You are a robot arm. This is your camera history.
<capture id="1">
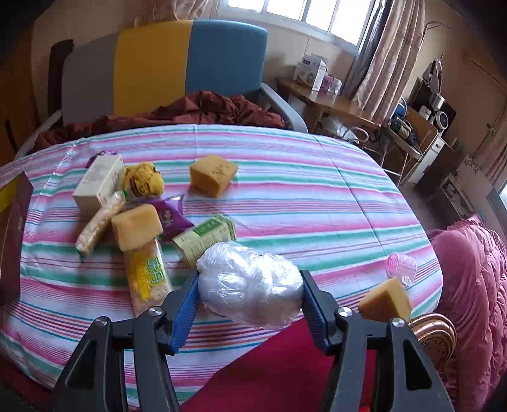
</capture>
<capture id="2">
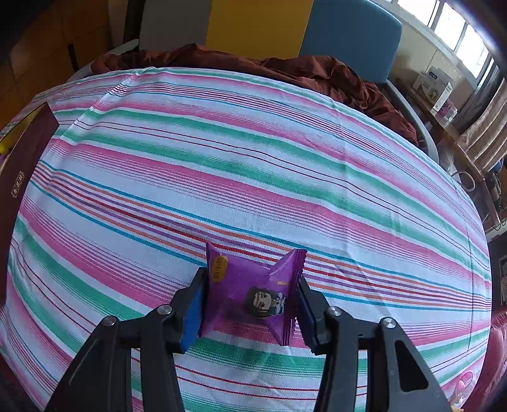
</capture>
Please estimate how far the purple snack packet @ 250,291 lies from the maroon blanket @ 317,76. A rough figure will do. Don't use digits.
forty-four centimetres

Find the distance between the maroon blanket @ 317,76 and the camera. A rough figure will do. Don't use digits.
thirty-two centimetres

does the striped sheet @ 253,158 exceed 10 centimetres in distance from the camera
yes

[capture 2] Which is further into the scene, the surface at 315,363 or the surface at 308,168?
the surface at 308,168

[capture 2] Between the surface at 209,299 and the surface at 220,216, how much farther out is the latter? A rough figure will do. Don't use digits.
four centimetres

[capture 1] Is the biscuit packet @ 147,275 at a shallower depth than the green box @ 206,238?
yes

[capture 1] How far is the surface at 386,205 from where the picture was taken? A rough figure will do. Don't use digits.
thirty-nine centimetres

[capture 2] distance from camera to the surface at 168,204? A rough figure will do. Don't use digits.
fourteen centimetres

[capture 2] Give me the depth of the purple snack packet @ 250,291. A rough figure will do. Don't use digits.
nine centimetres

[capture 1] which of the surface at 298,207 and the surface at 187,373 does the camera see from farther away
the surface at 298,207

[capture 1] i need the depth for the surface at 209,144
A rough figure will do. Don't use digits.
thirty-nine centimetres

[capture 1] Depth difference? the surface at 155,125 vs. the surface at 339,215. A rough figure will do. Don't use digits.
nine centimetres

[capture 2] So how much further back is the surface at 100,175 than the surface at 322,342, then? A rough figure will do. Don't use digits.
seven centimetres

